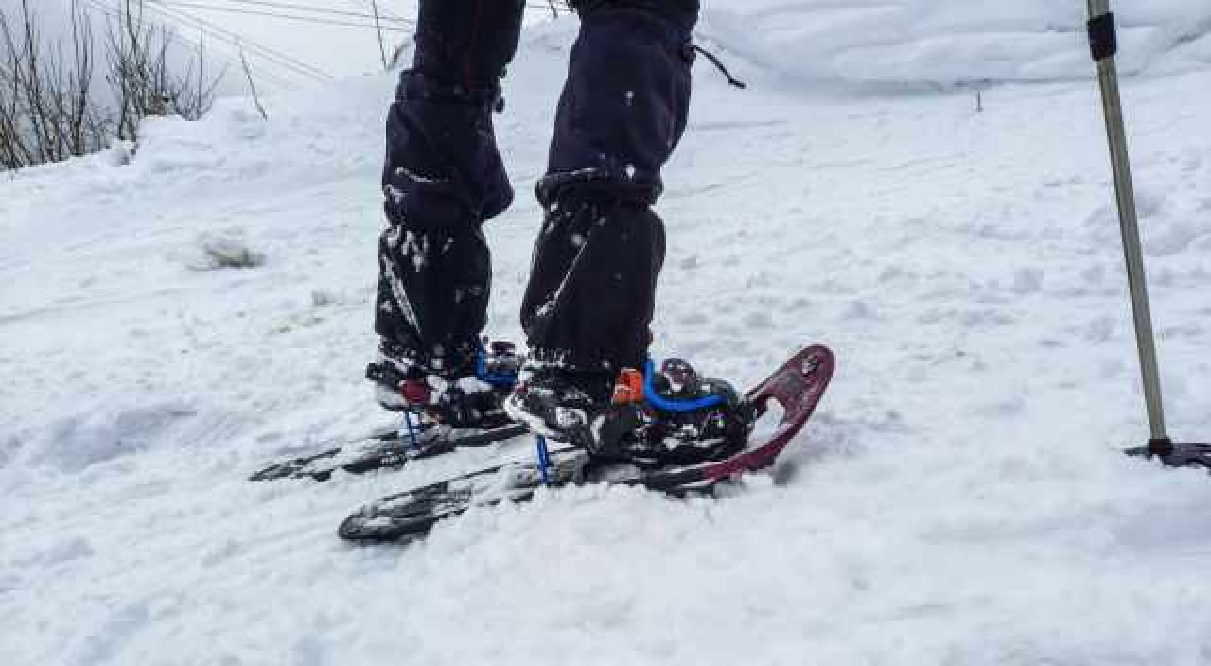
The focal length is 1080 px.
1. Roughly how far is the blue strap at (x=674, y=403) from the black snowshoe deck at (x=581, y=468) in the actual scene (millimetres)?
129mm
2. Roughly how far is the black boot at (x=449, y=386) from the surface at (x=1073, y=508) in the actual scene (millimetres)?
774mm
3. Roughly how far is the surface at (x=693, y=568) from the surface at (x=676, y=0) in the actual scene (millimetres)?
582mm
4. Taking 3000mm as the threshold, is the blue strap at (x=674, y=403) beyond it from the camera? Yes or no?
no
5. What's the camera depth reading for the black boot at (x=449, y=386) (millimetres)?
1422mm
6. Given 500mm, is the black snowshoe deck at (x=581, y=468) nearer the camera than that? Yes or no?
no
